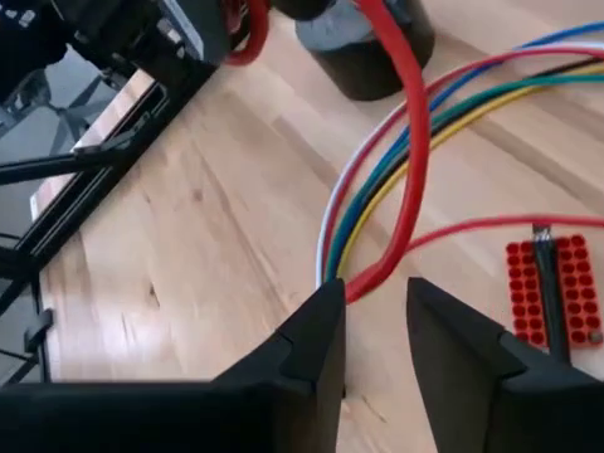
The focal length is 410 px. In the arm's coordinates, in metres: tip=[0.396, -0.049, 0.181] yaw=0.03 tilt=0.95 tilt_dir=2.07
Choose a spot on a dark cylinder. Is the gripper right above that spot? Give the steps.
Dark cylinder: at (336, 37)
Where the gripper would land: (515, 363)
Gap right in the image ≈ -0.077 m
Gap up in the image ≈ 0.244 m
Image right, in the arm's axes = (cos(yaw), sin(yaw)) = (cos(0.03), sin(0.03)) = (1.000, 0.030)
Image up, in the arm's axes = (-sin(yaw), cos(yaw)) = (-0.030, 1.000)
Move = gap right * image right + gap up * image up = -0.077 * (1.000, 0.030) + 0.244 * (-0.030, 1.000) = (-0.084, 0.242) m
Goal = tip + move = (0.396, -0.049) + (-0.084, 0.242) = (0.312, 0.193) m
Distance to move = sqrt((-0.084)^2 + 0.242^2) = 0.256 m
Lined up (within 0.02 m)? 0.256 >= 0.02, so no
